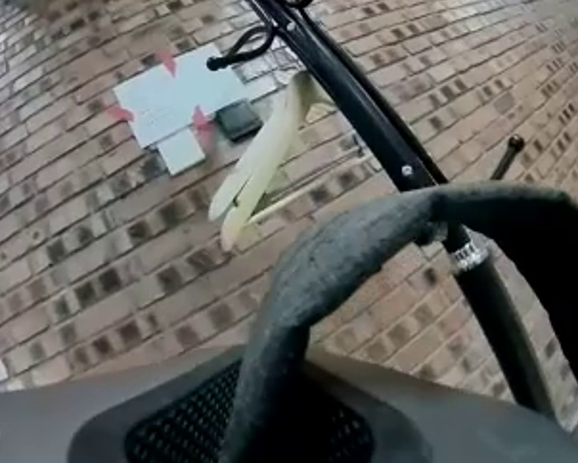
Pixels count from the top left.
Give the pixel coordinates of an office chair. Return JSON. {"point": null}
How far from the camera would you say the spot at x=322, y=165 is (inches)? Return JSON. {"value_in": 24.9}
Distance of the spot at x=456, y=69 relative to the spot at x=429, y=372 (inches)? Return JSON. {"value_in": 33.1}
